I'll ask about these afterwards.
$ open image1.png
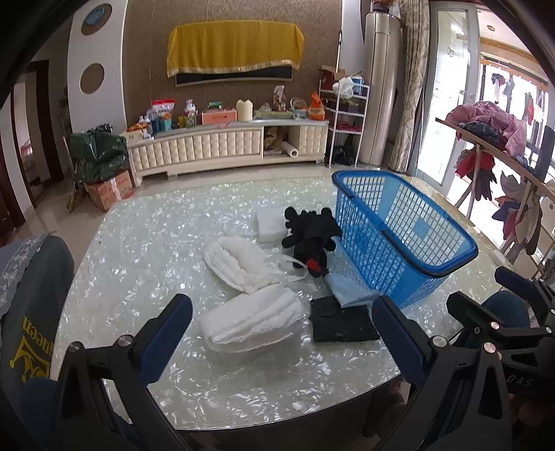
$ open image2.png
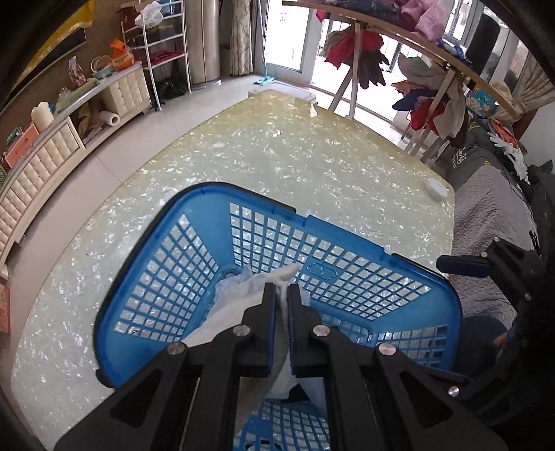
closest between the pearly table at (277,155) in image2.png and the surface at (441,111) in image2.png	The pearly table at (277,155) in image2.png
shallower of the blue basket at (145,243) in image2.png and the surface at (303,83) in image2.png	The blue basket at (145,243) in image2.png
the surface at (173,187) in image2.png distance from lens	30.8cm
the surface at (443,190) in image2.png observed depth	34.6cm
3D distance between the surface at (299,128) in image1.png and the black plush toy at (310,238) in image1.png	152.5cm
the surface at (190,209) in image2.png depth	15.5cm
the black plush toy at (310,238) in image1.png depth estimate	34.1cm
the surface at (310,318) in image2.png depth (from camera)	8.6cm
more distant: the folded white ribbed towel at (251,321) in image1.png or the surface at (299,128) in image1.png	The surface at (299,128) in image1.png
